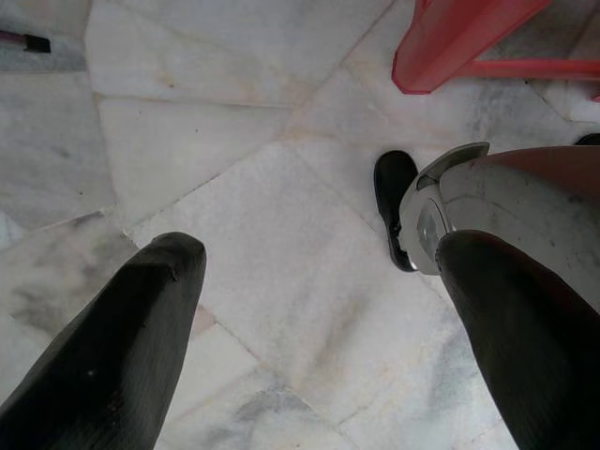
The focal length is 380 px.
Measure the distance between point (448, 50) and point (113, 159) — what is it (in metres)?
0.54

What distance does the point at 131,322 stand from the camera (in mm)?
62

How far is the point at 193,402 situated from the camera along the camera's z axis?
2.334ft

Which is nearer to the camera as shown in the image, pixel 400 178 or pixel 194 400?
pixel 400 178

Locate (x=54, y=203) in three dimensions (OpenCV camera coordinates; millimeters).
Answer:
(-439, -33, 667)

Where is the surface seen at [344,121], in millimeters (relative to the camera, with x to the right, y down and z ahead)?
(65, -160, 601)

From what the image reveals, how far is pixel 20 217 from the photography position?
67.9 cm

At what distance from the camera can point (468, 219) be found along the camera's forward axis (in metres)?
0.21

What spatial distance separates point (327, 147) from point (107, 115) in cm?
37.1

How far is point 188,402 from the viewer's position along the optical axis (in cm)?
71.3

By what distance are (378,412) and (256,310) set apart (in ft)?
0.95

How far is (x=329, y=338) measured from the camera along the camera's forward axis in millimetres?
663

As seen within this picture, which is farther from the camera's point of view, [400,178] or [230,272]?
[230,272]

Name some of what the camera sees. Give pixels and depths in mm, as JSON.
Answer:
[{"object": "red stool", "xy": [469, 42], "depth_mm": 354}]

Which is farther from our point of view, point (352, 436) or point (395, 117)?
point (352, 436)

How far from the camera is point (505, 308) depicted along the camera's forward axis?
0.07 meters

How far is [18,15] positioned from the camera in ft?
2.02

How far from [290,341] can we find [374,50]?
0.50 metres
